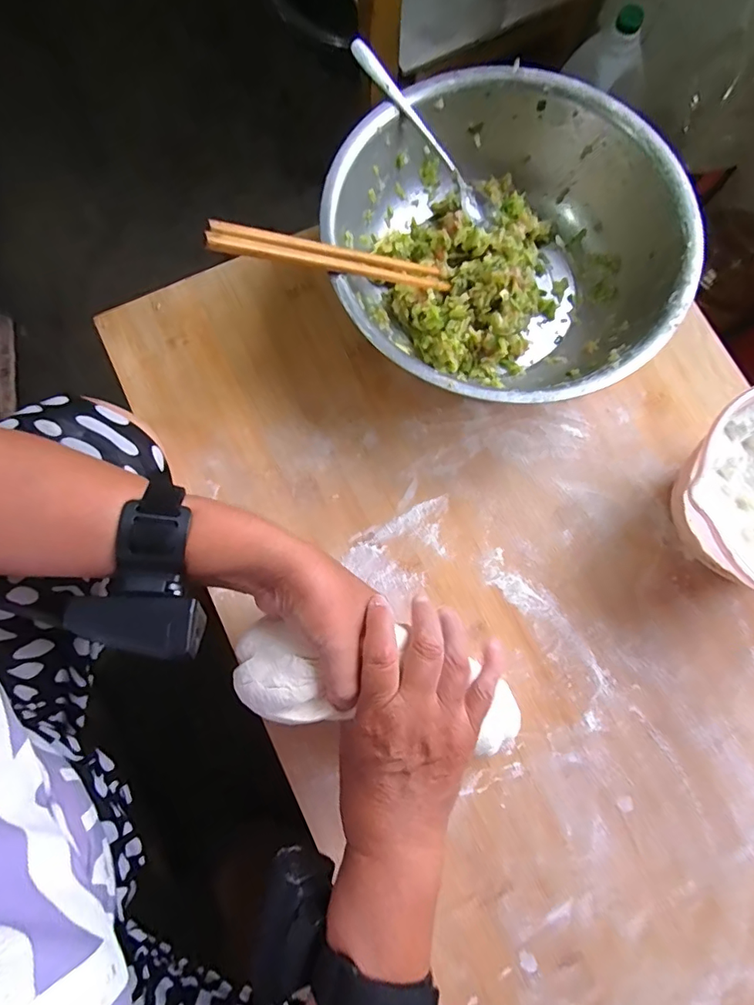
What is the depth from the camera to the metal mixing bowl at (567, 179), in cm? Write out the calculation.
Edges: (320, 238), (706, 238)
Actual size across the line of sight ≈ 31.7 cm
Size in pixels = 706 - 320 = 386 px
Focal length ≈ 490 px
Distance from the camera = focal length × actual size / size in pixels = 490 × 31.7 / 386 = 40.2 cm
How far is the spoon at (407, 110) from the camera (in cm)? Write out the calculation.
Edges: (352, 41), (488, 225)
Actual size across the line of sight ≈ 18.5 cm
Size in pixels = √((488 - 352)² + (225 - 41)²) = 229 px
Distance from the camera = focal length × actual size / size in pixels = 490 × 18.5 / 229 = 39.6 cm
